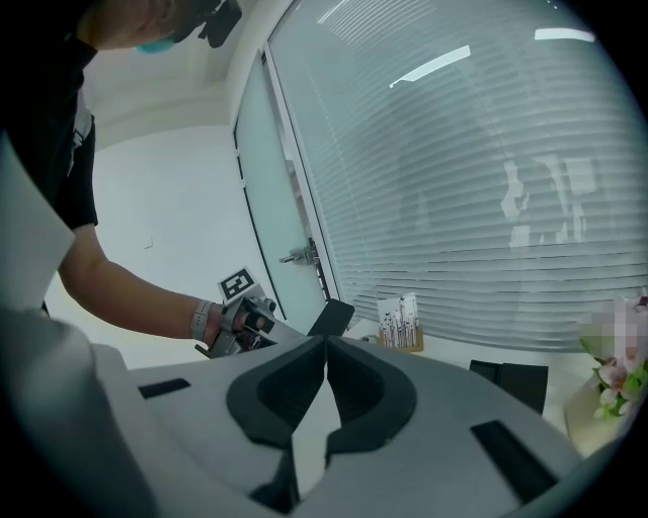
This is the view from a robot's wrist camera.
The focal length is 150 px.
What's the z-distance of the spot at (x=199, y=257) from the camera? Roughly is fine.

41 in

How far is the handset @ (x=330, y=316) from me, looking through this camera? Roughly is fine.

9 in

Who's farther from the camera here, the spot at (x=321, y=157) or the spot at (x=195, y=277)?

the spot at (x=195, y=277)

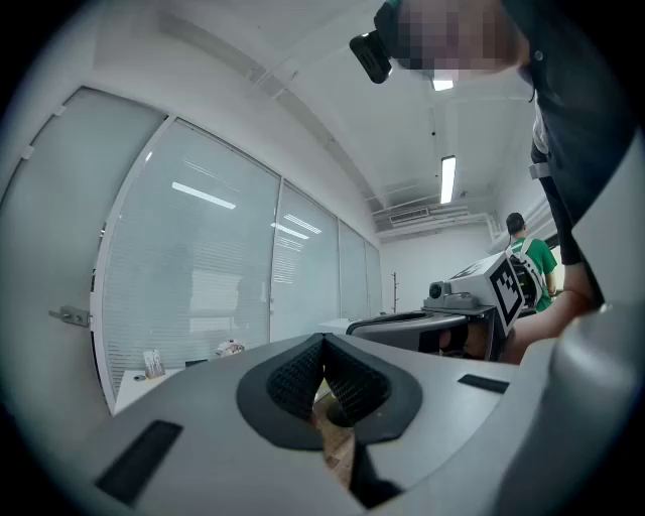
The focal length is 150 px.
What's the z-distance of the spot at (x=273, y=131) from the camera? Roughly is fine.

54 in

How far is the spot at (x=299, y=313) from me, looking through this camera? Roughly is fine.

54 in

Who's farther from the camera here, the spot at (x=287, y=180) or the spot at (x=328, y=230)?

the spot at (x=328, y=230)

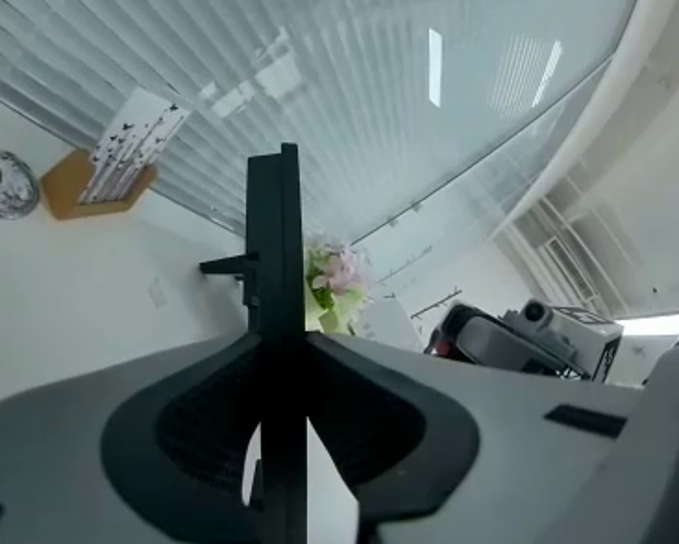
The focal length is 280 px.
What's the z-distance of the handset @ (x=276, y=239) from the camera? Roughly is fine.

4 in

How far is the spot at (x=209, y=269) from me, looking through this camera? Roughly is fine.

14 in

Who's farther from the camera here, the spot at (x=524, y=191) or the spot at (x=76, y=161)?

the spot at (x=524, y=191)

